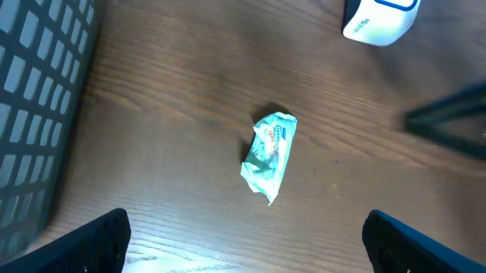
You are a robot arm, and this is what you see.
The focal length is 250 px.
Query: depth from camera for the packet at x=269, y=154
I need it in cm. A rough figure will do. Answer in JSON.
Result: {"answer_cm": 33}
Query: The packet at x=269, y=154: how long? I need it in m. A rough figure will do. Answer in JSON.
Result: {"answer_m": 0.11}
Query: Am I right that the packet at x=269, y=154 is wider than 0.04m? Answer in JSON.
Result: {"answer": true}
